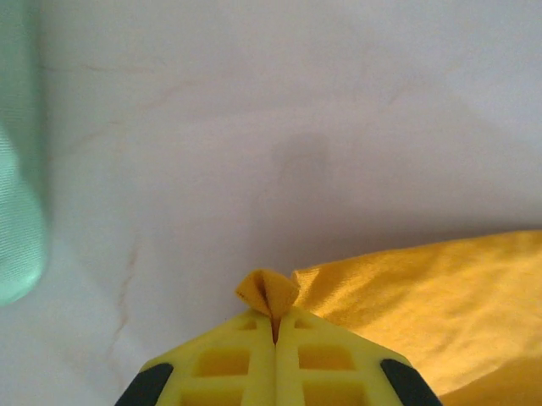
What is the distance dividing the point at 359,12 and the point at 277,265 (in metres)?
0.127

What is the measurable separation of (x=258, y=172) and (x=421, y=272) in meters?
0.093

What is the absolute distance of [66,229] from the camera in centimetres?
17.8

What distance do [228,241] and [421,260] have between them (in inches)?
3.76

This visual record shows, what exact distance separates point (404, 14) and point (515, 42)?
5.1 cm

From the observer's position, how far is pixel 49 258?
181 millimetres

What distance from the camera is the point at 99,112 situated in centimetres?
16.7

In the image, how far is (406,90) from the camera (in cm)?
15.5

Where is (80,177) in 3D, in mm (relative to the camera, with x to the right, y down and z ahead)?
(-100, -13, 173)

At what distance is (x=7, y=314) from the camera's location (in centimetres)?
18.8

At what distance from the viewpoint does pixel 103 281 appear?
181 mm

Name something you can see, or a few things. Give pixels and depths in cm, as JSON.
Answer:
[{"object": "t-shirt", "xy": [407, 296], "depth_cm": 16.1}]

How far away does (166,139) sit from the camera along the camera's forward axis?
0.167m

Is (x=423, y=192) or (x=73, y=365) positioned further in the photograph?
(x=73, y=365)

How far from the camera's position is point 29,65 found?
0.141 metres

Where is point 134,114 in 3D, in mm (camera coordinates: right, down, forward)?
(-69, -44, 166)

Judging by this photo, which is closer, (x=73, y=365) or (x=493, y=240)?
(x=493, y=240)
